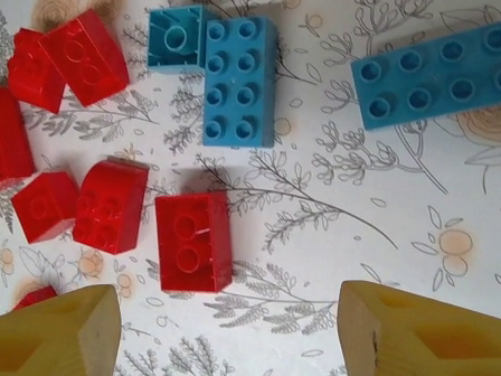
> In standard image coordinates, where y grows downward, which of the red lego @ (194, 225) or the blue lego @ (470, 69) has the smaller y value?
The blue lego.
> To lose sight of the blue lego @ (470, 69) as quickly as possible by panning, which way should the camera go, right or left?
Left.
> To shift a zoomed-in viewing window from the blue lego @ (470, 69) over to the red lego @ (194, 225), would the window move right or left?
Left.
